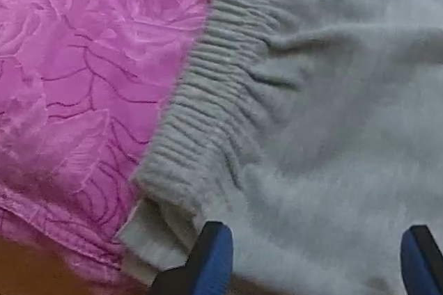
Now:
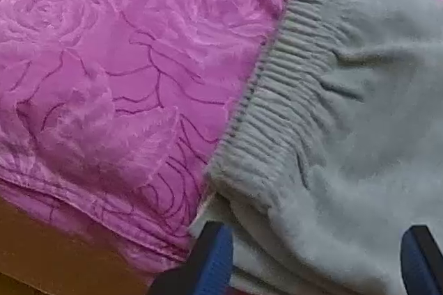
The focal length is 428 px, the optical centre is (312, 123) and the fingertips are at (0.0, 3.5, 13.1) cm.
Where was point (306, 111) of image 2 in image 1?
[235, 107]
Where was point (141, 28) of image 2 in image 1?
[80, 30]
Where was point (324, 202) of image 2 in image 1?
[257, 203]
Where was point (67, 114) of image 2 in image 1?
[7, 123]
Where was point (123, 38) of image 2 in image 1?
[62, 42]
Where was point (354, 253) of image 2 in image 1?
[292, 258]
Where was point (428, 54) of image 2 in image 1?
[368, 35]
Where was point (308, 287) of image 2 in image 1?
out of view
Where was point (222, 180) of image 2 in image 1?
[145, 187]
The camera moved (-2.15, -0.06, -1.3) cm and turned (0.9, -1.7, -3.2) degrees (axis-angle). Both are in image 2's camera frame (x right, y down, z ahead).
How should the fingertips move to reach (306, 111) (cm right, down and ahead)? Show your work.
In image 1: (235, 107)
Lens distortion: small
Corrected for the turn = (235, 107) rotated by (-0.9, 1.7, 3.2) degrees = (249, 110)
Disparity in x = 249 − 306 = -57 px
Pixels from centre = 249 − 312 = -63 px
Depth = (focal length × move right − pixels from centre × move ahead) ÷ disparity = (428 × (-2.15) − (-63) × (-1.3)) ÷ (-57) = (-920.2 − 81.9) ÷ (-57) = -1002.1 ÷ (-57) = 17.6 cm
Right of the camera = (x − centre x) × depth ÷ focal length = (306 − 312) × 17.6 ÷ 428 = -0.2 cm
Down from the camera = (y − centre y) × depth ÷ focal length = (111 − 123) × 17.6 ÷ 428 = -0.5 cm
From the fingertips = (right, down, depth) − fingertips = (-0.2, -0.5, 17.6) − (0.0, 3.5, 13.1) = (-0.2, -4.0, 4.5) cm
Is that point where the fingertips would close? no
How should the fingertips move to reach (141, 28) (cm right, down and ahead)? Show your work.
In image 1: (80, 30)
Lens distortion: too large to triangulate
Estimated depth ≈ 22.2 cm
Right of the camera ≈ -9.5 cm
Down from the camera ≈ -5.3 cm
From the fingertips = (right, down, depth) − fingertips = (-9.5, -5.3, 22.2) − (0.0, 3.5, 13.1) = (-9.5, -8.8, 9.1) cm
Is that point where the fingertips would close? no
